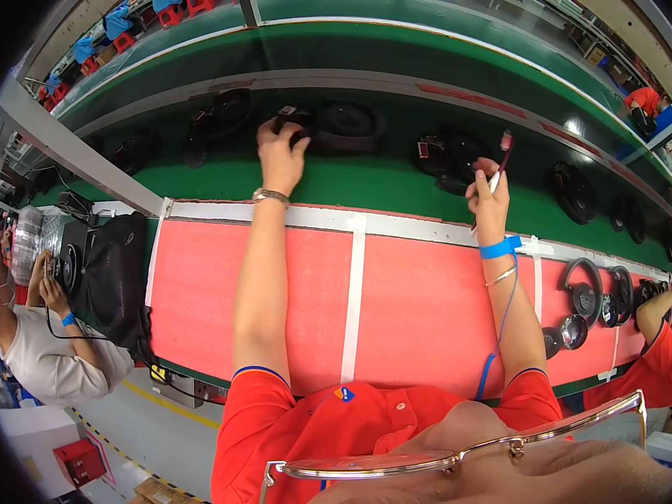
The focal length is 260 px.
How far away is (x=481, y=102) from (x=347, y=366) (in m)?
0.646

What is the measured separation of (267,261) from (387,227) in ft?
0.658

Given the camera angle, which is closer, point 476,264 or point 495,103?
point 476,264

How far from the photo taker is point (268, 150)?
375 mm

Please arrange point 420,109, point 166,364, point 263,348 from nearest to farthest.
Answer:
point 263,348
point 166,364
point 420,109

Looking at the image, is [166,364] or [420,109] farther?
[420,109]

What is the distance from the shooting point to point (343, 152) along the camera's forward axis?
453 mm

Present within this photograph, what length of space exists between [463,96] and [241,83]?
0.564 meters

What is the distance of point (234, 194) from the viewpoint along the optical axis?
45.6cm

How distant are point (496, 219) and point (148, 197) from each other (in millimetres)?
665

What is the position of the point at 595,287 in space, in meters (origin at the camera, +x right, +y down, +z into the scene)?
(0.564, 0.074, 0.339)

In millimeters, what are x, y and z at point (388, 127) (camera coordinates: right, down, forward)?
(95, -236, 438)

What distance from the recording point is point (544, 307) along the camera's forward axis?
364 millimetres

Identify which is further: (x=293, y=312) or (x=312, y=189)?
(x=312, y=189)

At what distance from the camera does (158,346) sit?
1.282 ft

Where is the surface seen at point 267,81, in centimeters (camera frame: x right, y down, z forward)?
(-18.0, -42.8, 52.9)

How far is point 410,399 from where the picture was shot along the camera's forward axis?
27.5cm

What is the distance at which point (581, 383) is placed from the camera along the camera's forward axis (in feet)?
1.081

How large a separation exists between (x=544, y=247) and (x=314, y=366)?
0.497 meters

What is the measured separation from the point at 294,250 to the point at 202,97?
0.526 metres

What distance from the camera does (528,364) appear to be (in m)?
0.285

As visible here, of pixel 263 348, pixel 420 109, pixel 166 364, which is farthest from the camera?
pixel 420 109

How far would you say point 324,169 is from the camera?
461mm
